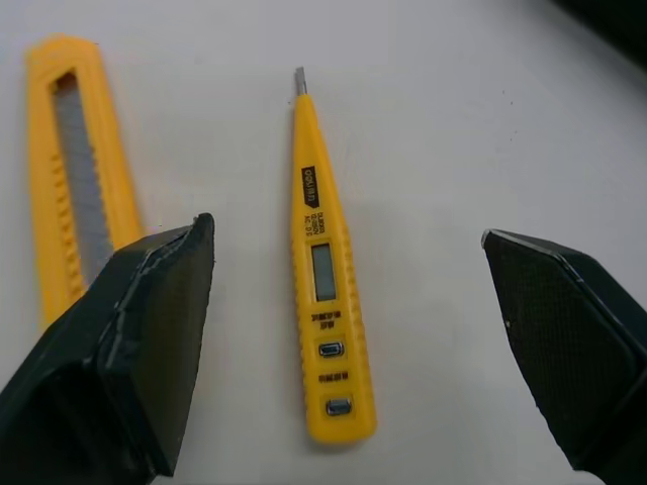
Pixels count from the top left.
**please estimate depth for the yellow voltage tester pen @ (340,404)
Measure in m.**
0.108 m

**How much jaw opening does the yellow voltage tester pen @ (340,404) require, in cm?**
1.8 cm

